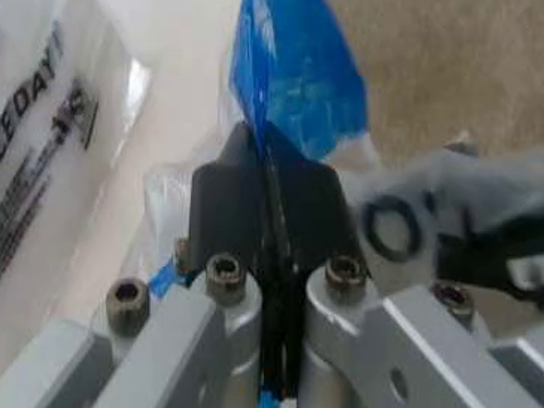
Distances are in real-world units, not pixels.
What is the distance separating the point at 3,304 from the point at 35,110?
0.12 m

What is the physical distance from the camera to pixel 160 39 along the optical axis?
51.2 cm

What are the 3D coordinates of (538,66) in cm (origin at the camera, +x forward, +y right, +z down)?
(62.9, 32.5, -12.9)

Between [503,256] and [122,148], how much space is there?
1.194 ft

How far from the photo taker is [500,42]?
65.6 centimetres

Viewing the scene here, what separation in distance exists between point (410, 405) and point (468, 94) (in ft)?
2.05

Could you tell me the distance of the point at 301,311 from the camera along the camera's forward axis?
9.8cm

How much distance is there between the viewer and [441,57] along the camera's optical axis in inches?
26.50

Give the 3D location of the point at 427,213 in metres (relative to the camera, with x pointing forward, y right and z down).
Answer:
(0.196, 0.059, 0.002)

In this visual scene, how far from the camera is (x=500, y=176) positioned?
0.19 m

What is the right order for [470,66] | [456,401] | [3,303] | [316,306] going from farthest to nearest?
[470,66], [3,303], [316,306], [456,401]

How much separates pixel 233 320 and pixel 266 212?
0.03 meters

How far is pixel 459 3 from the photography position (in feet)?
2.28

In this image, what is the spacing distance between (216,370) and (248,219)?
0.03 meters

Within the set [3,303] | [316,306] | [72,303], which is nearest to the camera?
[316,306]

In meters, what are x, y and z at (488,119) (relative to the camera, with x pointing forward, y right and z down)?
(0.624, 0.262, -0.079)

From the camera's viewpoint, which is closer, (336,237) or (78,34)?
(336,237)

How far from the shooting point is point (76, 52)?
1.297 ft

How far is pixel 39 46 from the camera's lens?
35.7 centimetres

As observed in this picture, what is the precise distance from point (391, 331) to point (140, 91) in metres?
0.44

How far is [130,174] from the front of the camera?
515 millimetres

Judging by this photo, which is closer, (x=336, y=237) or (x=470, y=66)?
(x=336, y=237)

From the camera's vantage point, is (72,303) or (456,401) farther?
(72,303)
